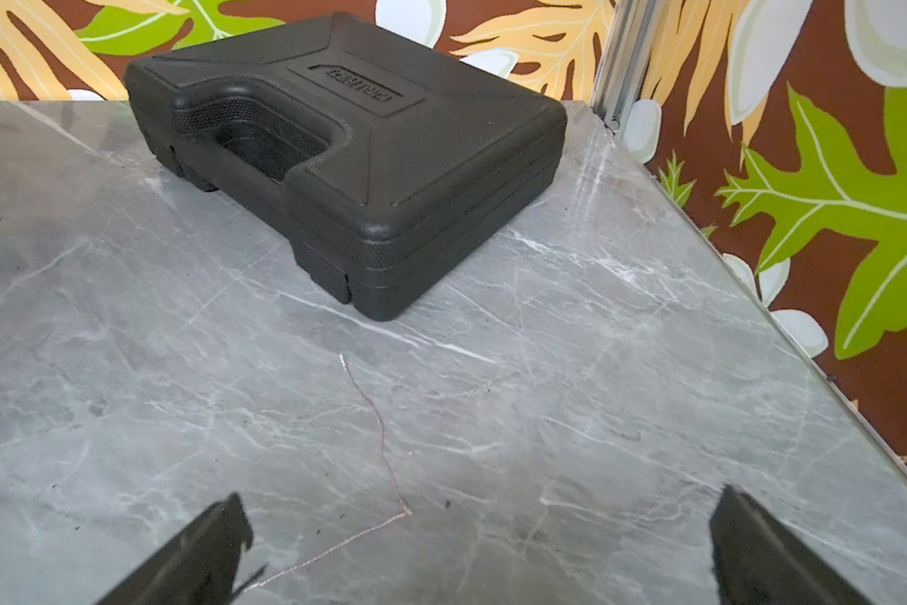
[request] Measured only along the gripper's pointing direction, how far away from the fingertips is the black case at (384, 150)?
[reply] roughly 18.3 cm
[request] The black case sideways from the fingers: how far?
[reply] 4.6 cm left
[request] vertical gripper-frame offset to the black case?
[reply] 2.6 cm up
